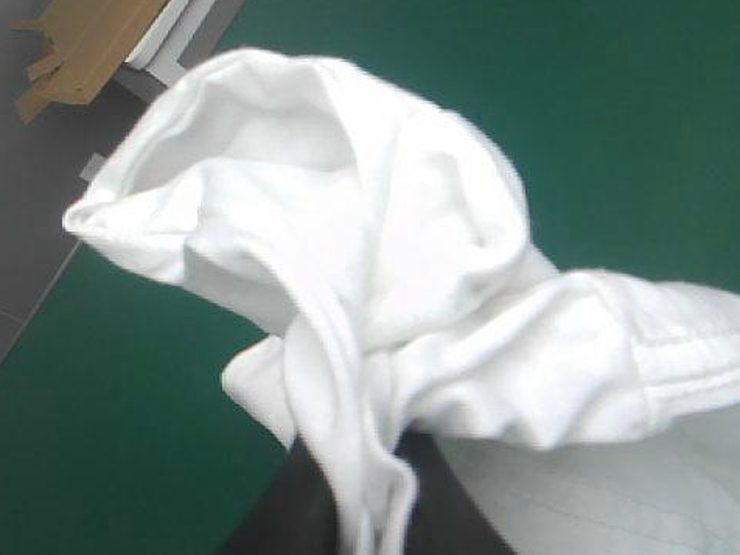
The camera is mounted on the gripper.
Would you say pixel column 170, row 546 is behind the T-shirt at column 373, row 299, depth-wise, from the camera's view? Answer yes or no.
yes
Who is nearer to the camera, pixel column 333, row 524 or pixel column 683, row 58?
pixel column 333, row 524
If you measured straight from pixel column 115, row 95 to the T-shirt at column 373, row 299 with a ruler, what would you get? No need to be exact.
78 inches
